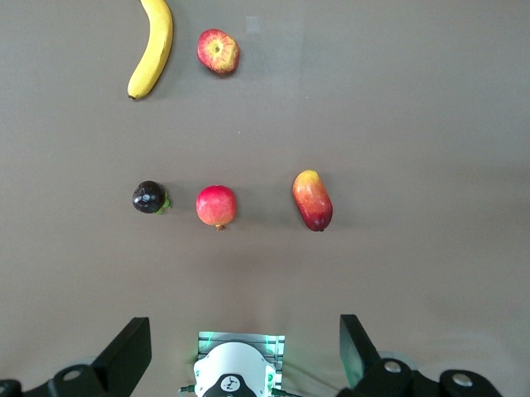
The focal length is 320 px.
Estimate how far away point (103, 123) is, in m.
0.614
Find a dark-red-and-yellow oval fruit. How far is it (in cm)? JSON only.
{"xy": [312, 201], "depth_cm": 60.2}
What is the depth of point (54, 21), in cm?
57.1
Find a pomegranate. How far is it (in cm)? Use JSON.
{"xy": [216, 206], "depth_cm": 59.4}
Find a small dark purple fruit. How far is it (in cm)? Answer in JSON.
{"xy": [150, 198], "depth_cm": 60.1}
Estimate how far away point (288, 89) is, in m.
0.602
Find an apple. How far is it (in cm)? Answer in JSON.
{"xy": [219, 51], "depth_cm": 53.1}
